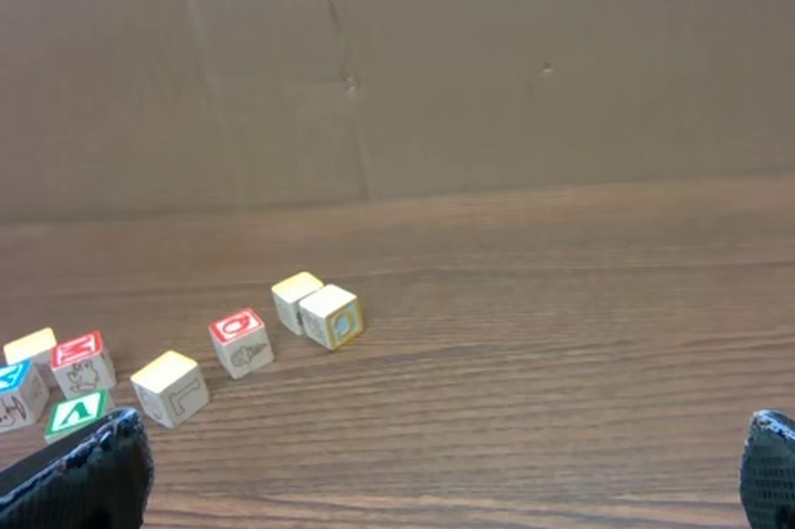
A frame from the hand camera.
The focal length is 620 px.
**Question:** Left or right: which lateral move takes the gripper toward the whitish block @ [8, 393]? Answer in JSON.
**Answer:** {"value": "left"}

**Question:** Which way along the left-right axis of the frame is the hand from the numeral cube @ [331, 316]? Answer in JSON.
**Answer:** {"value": "right"}

